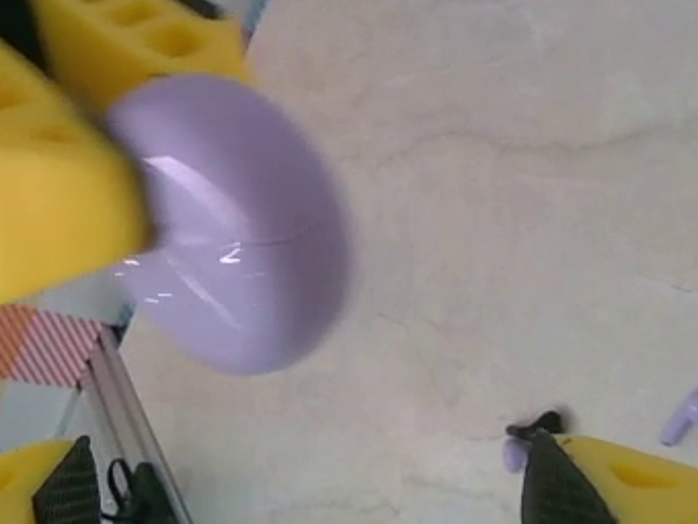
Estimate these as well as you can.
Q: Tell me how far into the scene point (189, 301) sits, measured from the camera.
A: 0.122 m
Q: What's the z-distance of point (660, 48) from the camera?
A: 0.384 m
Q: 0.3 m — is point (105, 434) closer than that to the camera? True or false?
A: false
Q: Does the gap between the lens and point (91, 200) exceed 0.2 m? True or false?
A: false
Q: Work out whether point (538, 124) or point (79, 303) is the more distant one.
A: point (79, 303)
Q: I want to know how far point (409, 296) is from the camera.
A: 0.486 m
